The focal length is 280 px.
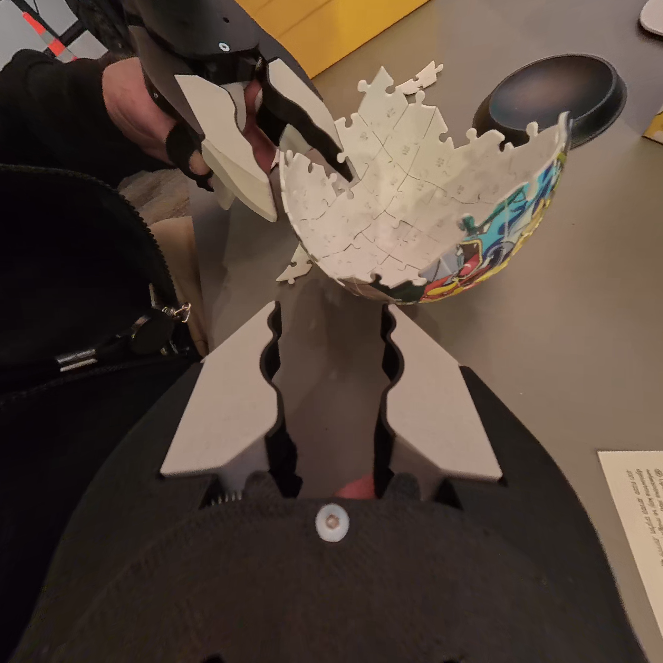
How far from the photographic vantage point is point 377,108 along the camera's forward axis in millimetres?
174

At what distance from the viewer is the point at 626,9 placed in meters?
0.211

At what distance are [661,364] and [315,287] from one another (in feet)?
0.666

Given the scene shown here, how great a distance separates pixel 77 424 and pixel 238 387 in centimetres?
15.3

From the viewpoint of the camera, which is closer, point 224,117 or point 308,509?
point 308,509

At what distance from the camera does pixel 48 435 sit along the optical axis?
15.2 centimetres

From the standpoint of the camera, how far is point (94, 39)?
234.7cm

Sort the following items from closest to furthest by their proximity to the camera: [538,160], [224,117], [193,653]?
[193,653] → [538,160] → [224,117]

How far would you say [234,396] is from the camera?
0.261 feet

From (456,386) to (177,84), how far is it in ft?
0.709

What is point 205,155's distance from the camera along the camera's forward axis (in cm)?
16.7

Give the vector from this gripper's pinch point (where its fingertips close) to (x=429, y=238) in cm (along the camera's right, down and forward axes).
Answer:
(6.3, -4.5, 2.7)

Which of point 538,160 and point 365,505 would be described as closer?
point 365,505

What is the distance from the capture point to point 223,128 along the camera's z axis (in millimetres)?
165

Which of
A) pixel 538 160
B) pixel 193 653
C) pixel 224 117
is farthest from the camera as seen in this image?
pixel 224 117

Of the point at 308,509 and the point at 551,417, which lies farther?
the point at 551,417

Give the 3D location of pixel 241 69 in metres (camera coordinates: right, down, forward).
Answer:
(-0.061, -0.178, 0.189)

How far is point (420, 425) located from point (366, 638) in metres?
0.043

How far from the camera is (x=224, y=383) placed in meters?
0.084

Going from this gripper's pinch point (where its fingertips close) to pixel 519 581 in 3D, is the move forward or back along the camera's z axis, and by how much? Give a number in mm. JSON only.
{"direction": "back", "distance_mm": 110}

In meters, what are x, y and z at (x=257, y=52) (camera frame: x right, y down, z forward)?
(-0.051, -0.192, 0.191)

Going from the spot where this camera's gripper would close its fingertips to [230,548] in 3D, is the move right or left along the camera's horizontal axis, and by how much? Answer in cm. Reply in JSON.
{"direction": "left", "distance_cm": 1.7}

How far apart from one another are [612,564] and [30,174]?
327 millimetres

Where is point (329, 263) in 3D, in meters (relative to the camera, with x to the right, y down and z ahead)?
(-0.001, -0.041, 0.167)

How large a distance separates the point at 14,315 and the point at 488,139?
0.279 meters

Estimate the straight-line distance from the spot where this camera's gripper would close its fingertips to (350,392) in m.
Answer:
0.066

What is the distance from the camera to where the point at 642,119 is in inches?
7.01
